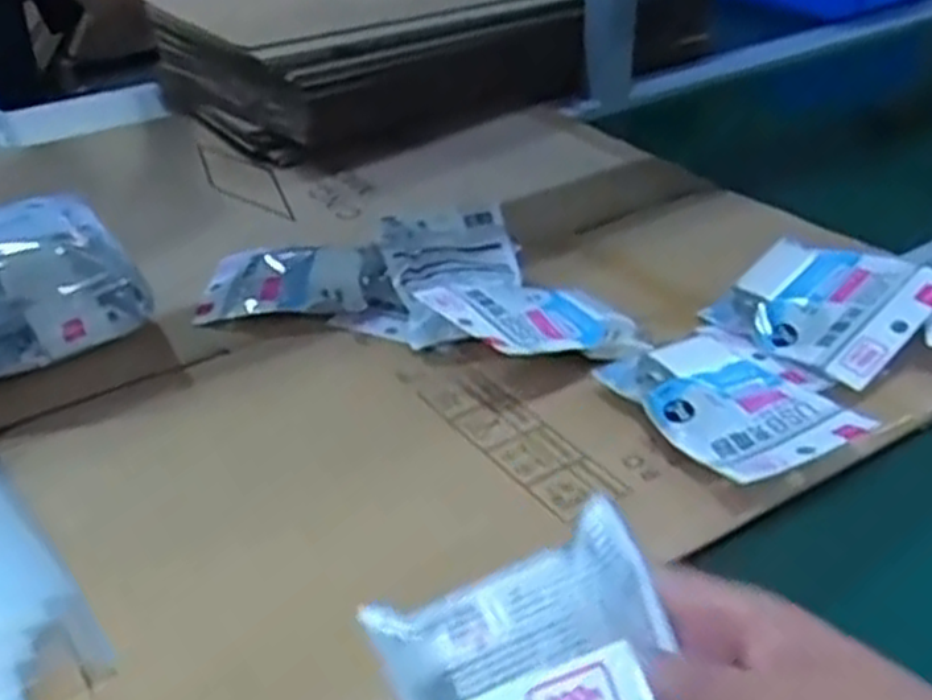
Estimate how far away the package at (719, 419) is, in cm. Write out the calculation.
Endpoints: (595, 370), (877, 424)
Actual size ≈ 17.1 cm
Size in the image = √((877 − 595)² + (424 − 370)²) = 287 px
Focal length ≈ 1000 px
Depth = focal length × actual size / size in the image = 1000 × 17.1 / 287 = 59.6 cm
